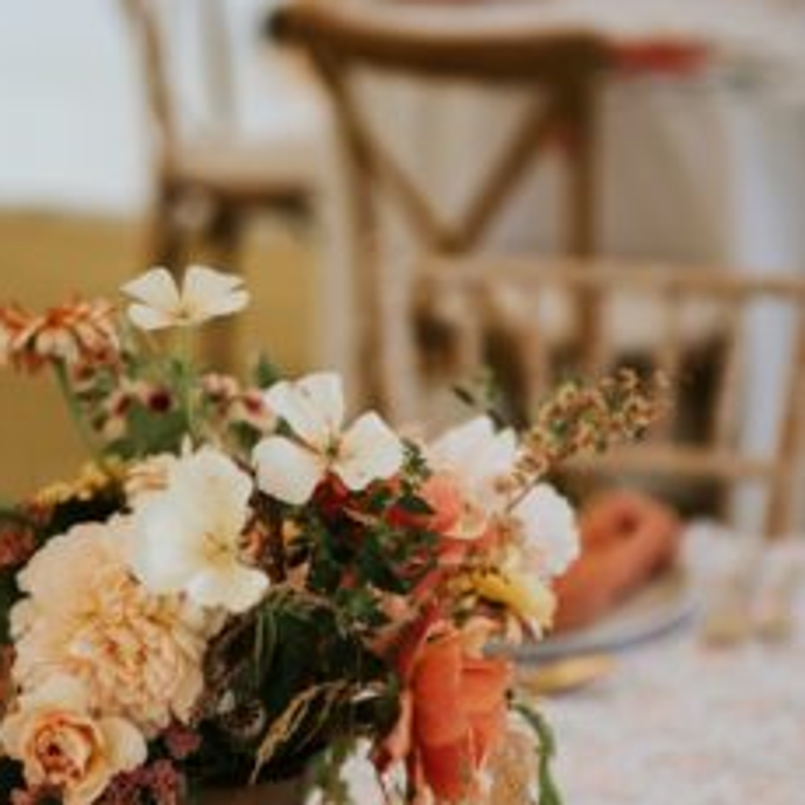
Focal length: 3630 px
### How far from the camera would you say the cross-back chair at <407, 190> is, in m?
around 3.770 metres

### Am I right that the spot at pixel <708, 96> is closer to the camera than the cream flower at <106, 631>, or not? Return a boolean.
false

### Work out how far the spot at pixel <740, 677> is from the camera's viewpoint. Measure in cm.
around 235.0 centimetres

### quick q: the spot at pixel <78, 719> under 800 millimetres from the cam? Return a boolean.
false

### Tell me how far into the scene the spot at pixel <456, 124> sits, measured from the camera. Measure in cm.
around 400.0 centimetres

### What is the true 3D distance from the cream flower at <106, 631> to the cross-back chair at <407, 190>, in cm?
around 207.1 centimetres

